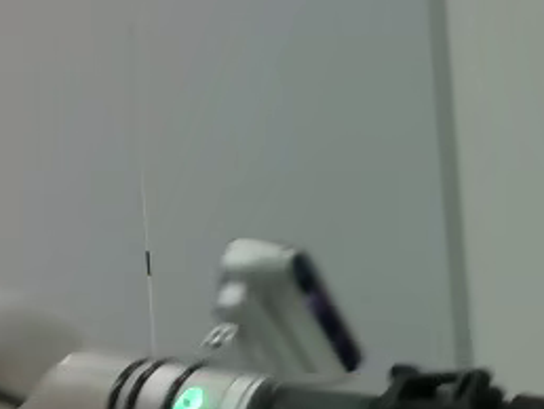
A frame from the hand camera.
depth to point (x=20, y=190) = 136 cm
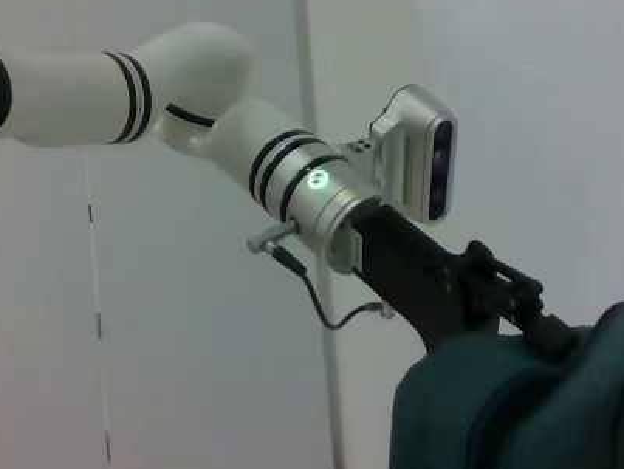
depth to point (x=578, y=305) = 84 cm
